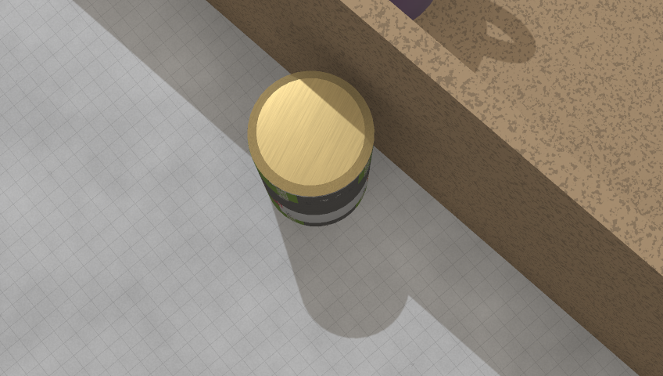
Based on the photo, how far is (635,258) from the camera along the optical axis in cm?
44.1

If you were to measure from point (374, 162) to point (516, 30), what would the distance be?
0.332 ft

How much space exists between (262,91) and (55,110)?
0.109 meters

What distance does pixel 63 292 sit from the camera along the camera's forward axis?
25.70 inches

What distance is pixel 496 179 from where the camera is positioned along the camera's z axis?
504mm

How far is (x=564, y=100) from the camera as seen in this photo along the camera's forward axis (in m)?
0.661

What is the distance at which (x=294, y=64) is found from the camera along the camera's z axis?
0.633 m

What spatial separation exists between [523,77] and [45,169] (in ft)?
0.829

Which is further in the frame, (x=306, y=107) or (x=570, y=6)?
(x=570, y=6)

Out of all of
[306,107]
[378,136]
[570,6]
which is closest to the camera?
[306,107]

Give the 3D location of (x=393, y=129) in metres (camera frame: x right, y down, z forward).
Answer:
(0.028, -0.026, 0.579)

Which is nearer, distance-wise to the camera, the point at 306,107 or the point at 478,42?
the point at 306,107

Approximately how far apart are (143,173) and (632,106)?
256 millimetres

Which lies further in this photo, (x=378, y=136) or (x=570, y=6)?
(x=570, y=6)

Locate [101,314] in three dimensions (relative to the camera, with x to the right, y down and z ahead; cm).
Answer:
(-11.8, 6.5, 65.1)

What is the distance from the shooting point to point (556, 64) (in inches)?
26.11

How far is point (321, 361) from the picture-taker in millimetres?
647

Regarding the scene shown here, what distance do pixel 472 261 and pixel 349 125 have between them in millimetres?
156

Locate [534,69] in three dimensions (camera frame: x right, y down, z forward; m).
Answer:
(0.106, -0.062, 0.663)

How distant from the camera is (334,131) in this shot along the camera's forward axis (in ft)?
1.728

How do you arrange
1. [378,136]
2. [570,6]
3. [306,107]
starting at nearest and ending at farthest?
[306,107] < [378,136] < [570,6]

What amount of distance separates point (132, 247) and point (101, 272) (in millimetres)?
20

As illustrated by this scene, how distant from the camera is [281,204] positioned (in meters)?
0.600
